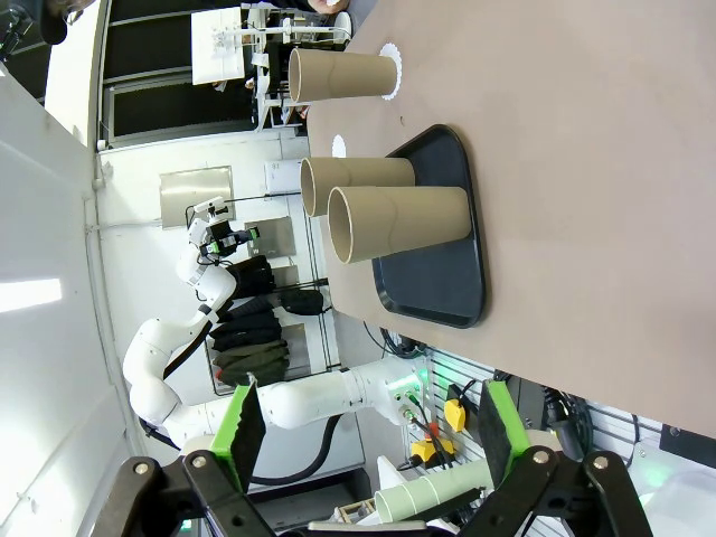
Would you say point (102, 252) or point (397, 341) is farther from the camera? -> point (102, 252)
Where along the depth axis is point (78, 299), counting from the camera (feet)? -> 9.8
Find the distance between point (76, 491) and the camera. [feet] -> 6.9
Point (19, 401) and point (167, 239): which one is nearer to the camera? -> point (19, 401)
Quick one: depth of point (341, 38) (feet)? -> 9.1
